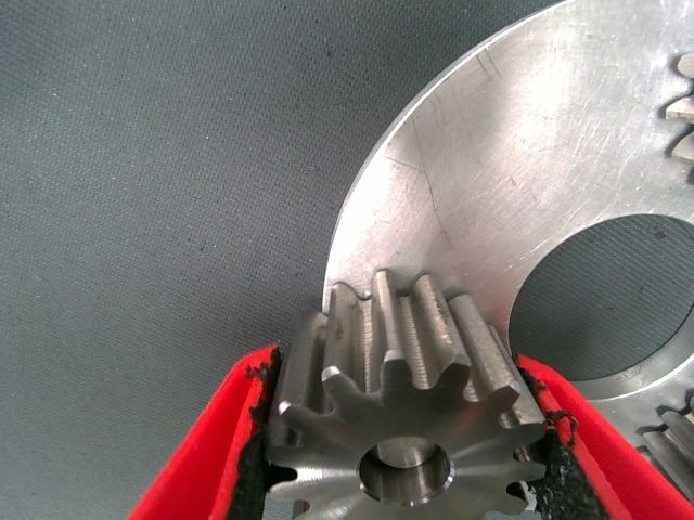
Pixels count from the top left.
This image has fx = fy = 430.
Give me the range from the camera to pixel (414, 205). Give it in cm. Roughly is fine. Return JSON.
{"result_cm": 9}
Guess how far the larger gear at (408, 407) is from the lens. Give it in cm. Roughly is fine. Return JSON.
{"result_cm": 7}
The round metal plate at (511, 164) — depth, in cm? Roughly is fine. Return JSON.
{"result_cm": 8}
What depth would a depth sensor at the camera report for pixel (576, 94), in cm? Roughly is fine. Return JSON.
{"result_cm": 8}
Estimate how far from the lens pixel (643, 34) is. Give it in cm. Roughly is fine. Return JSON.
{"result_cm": 7}
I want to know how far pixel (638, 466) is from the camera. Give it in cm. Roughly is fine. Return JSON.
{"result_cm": 6}
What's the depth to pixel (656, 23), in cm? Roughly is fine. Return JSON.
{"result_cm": 7}
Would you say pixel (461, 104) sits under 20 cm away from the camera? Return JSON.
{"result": true}
